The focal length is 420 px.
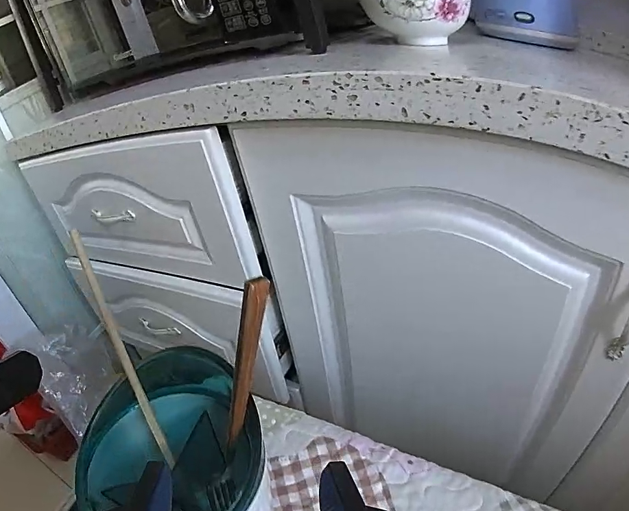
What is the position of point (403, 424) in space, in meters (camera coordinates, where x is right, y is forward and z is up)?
(0.137, 0.573, -0.238)

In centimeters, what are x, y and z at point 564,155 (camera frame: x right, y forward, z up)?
(18.6, 27.1, 8.6)

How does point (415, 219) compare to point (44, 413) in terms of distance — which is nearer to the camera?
point (415, 219)

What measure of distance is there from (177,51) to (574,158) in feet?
1.486

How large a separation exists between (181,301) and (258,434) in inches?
16.80

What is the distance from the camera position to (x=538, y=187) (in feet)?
0.984

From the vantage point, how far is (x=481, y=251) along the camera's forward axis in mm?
363

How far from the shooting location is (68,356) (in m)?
0.590

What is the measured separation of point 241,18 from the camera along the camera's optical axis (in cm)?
41.9

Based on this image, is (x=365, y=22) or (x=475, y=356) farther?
(x=365, y=22)

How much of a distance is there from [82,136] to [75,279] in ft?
1.168

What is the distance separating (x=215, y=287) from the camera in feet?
1.816

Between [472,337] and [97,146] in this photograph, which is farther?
[97,146]

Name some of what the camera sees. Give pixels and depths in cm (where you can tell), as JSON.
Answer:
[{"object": "teal utensil holder", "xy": [169, 469]}, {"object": "pale chopstick", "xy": [121, 347]}, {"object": "brown chopstick", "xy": [245, 360], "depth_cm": 19.4}]

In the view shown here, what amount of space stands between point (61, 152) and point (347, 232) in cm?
43.2

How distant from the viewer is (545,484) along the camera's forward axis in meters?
0.479

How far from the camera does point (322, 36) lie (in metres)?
0.407

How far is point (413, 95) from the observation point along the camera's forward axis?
29.4 centimetres
